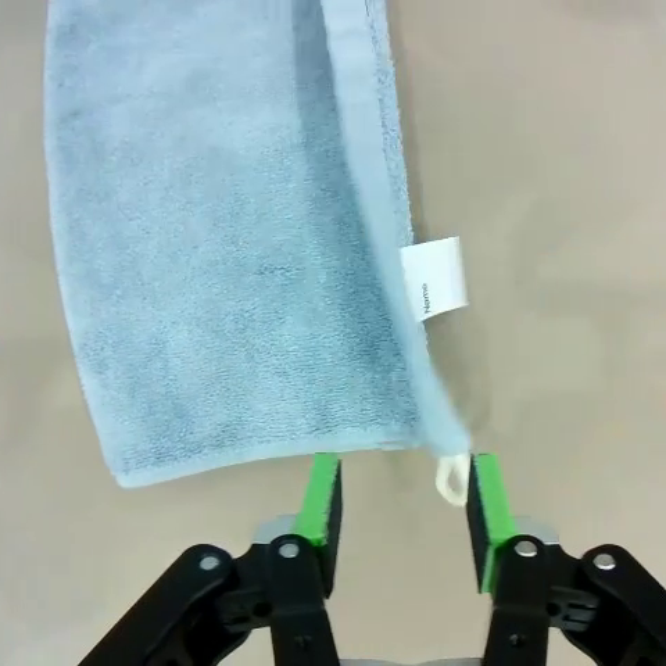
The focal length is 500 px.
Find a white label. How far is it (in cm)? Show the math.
Position in the image: (433, 278)
Edges: (429, 242), (441, 314)
Apparent size = sqrt((441 - 429)^2 + (314 - 242)^2) = 73 px
Real size ≈ 3.2 cm
Distance from the camera = focal length * real size / apparent size = 500 * 3.2 / 73 = 21.9 cm
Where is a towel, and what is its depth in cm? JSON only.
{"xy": [225, 236], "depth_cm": 20.3}
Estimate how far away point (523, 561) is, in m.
0.099
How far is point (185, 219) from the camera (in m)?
0.199
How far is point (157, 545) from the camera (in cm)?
23.2
